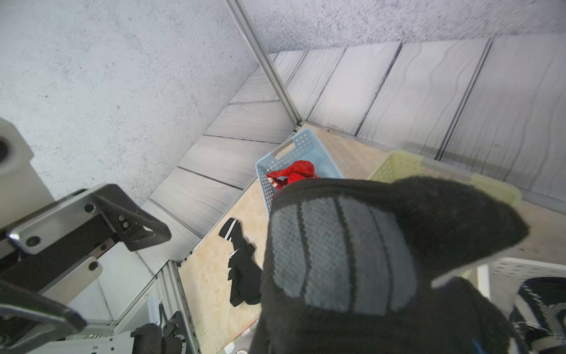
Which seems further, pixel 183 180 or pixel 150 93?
pixel 183 180

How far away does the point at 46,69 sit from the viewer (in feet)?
1.328

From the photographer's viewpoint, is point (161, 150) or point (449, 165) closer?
point (449, 165)

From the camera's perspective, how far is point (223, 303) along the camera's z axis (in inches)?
21.64

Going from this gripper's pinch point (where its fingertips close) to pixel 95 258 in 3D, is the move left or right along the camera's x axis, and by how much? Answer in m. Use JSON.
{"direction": "left", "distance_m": 0.160}

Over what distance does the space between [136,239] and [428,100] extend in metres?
0.536

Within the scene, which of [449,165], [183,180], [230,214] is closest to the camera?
[449,165]

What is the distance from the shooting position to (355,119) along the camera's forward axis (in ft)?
1.893

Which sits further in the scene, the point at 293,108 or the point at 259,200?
the point at 293,108

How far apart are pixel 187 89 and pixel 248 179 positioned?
0.355 m

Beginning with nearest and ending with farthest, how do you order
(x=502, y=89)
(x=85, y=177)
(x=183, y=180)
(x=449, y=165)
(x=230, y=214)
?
(x=502, y=89) < (x=449, y=165) < (x=85, y=177) < (x=183, y=180) < (x=230, y=214)

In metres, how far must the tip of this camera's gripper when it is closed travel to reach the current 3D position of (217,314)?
0.553

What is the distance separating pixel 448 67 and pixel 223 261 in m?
0.681

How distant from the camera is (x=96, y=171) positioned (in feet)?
1.694

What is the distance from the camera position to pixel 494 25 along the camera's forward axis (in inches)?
10.51

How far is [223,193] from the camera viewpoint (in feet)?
2.489

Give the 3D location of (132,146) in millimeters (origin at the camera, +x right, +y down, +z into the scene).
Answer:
(-398, -107, 539)

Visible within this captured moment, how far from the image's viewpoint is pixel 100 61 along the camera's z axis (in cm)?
44.0

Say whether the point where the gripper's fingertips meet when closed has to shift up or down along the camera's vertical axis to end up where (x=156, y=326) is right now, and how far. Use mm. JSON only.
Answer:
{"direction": "down", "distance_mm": 260}

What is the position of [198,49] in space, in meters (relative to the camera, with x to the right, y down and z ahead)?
(-0.218, -0.347, 0.533)

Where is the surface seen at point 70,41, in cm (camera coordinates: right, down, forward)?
(-42.8, -28.2, 40.7)

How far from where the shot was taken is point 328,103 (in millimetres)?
609

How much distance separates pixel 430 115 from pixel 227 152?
1.888 feet

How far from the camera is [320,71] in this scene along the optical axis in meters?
0.536

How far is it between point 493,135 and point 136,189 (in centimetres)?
84.3

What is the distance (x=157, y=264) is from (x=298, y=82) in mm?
778

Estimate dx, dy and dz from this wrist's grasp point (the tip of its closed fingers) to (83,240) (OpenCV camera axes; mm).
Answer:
(-164, -11, 70)
